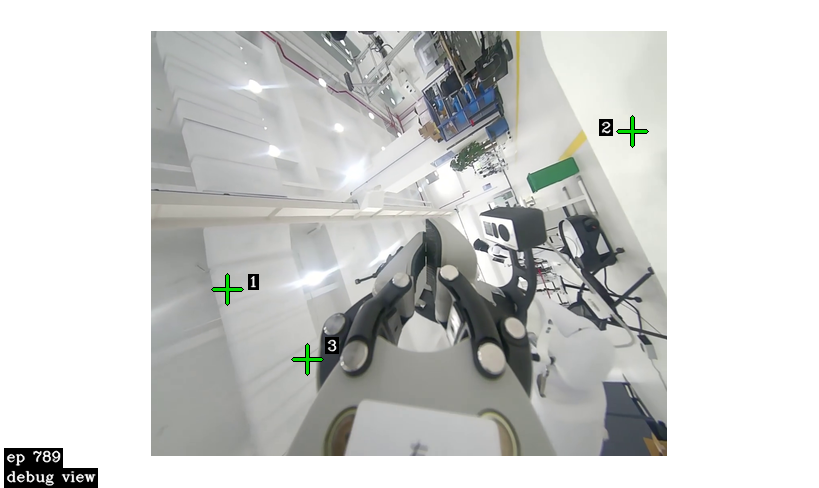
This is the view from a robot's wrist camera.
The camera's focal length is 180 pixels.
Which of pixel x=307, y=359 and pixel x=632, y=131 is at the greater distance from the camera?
pixel x=307, y=359

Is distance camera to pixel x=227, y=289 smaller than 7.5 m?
Yes

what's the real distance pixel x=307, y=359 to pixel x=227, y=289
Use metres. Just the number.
2.43

